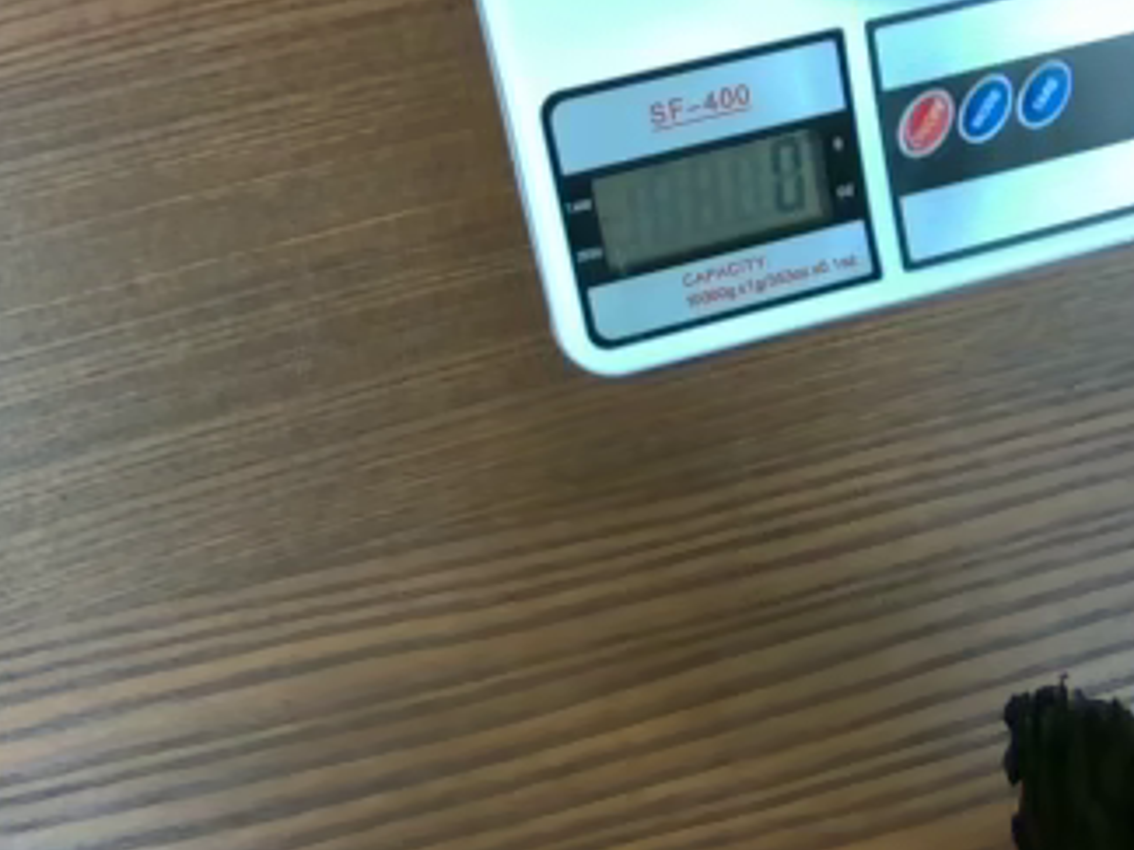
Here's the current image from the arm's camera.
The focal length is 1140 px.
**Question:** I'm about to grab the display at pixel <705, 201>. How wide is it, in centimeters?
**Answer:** 1.9 centimeters

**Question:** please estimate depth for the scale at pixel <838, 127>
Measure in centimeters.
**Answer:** 24.5 centimeters

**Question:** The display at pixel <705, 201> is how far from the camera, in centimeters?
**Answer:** 24.3 centimeters

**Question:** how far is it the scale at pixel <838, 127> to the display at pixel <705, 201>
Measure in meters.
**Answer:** 0.033 meters

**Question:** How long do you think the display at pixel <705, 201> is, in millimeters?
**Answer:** 49 millimeters

